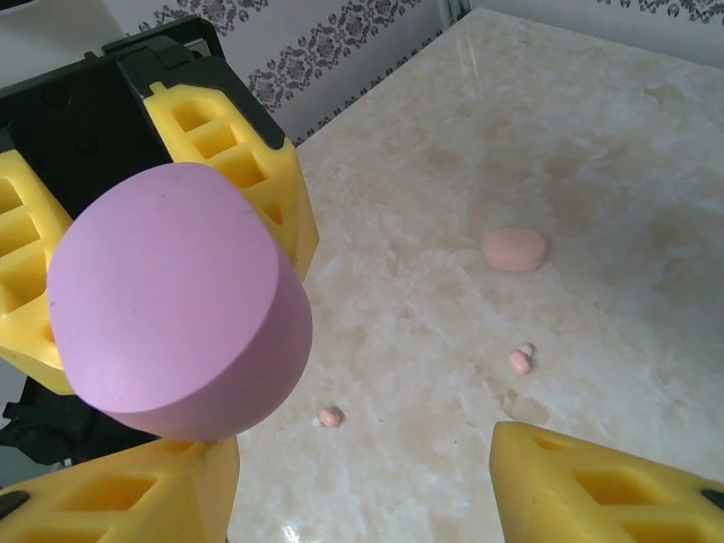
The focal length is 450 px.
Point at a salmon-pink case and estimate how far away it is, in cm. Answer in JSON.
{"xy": [515, 249], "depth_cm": 43.1}
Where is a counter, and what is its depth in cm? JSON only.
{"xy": [634, 147], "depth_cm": 47.2}
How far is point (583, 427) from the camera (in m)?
0.350
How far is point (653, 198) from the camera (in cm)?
43.3
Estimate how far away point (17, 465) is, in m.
0.549
